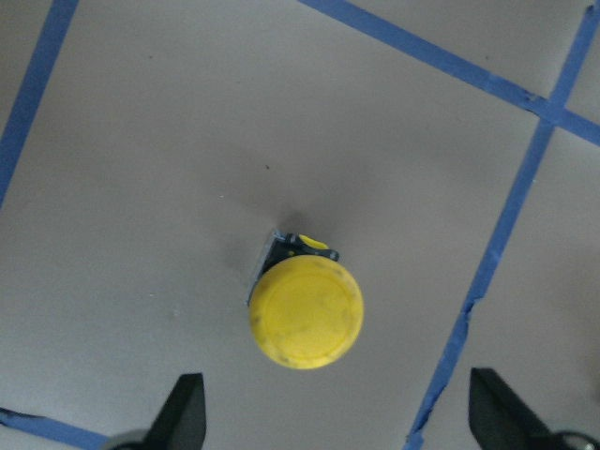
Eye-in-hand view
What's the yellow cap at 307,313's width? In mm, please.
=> 40 millimeters
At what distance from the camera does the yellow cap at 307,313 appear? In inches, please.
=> 5.9 inches
